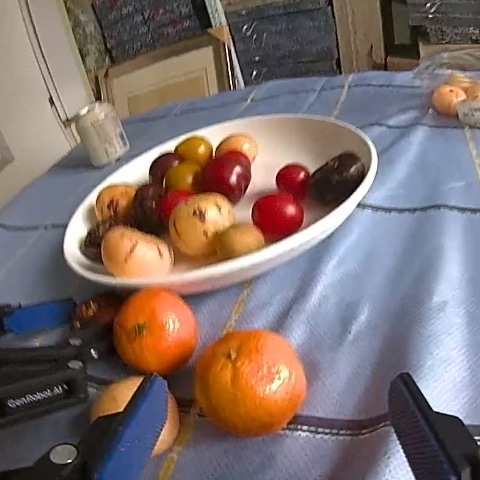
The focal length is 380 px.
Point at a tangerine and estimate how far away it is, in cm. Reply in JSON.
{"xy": [250, 379], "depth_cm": 14.2}
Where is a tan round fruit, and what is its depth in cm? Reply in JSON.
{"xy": [131, 253], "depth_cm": 20.7}
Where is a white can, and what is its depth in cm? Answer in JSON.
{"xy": [98, 123], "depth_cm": 44.7}
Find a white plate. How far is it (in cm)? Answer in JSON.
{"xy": [305, 140], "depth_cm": 33.7}
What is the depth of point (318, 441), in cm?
15.2
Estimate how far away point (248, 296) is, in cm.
22.7
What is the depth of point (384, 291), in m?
0.206
